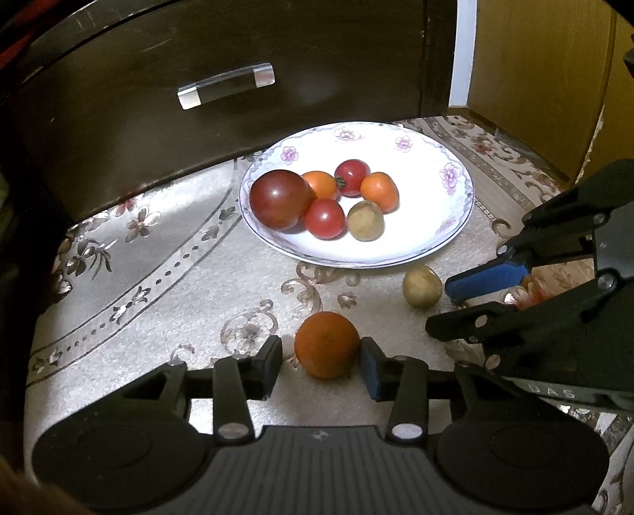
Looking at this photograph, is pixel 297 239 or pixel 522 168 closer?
pixel 297 239

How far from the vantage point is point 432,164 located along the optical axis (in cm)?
23.4

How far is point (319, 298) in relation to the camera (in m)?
0.191

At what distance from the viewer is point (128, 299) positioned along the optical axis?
0.658ft

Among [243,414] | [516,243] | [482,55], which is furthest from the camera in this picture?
[482,55]

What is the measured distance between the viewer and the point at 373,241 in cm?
20.6

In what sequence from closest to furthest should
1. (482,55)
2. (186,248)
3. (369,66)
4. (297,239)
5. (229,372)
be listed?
(229,372)
(297,239)
(186,248)
(369,66)
(482,55)

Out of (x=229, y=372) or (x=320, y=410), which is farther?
(x=320, y=410)

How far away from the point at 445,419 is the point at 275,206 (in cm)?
16.2

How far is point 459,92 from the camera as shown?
28.04 inches

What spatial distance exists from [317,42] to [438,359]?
0.290 m

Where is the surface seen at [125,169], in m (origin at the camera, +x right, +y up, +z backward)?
(-0.204, 0.110, -0.247)

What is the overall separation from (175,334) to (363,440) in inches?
6.41

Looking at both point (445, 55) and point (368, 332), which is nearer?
point (368, 332)

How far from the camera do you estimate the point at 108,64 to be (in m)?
0.161

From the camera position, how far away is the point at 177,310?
192 mm

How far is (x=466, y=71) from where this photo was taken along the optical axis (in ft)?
2.156

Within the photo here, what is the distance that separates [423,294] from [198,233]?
0.608 feet

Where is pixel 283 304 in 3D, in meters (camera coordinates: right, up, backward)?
(-0.023, -0.019, -0.190)

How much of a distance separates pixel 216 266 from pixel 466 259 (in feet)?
0.610

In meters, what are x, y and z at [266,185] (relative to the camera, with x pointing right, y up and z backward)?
(-0.034, 0.058, -0.185)

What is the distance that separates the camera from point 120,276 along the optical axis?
215 mm

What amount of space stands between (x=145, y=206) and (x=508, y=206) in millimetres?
355
